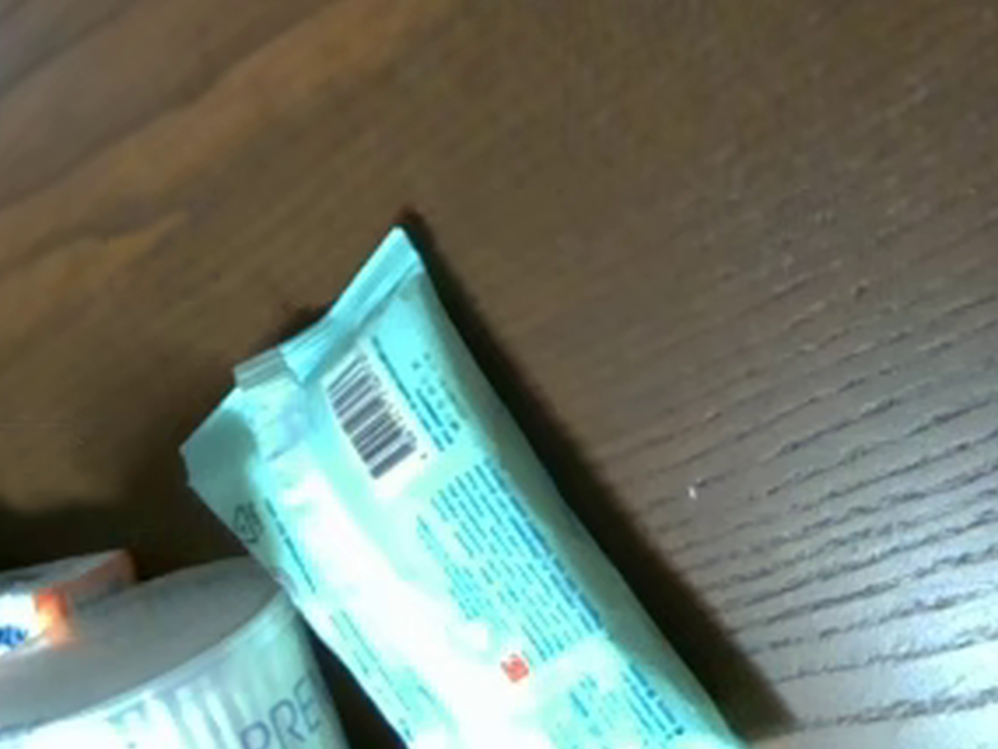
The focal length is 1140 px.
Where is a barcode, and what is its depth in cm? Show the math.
Location: (383, 439)
Endpoints: (340, 370), (395, 463)
Span in the image = √((395 − 340)² + (463 − 370)²) = 108 px
Physical span ≈ 2.3 cm
Distance from the camera = focal length × physical span ÷ span in the image = 1140 × 2.3 ÷ 108 = 24.3 cm
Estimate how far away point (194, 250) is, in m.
0.265
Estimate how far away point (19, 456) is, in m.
0.316
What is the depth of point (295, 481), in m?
0.241
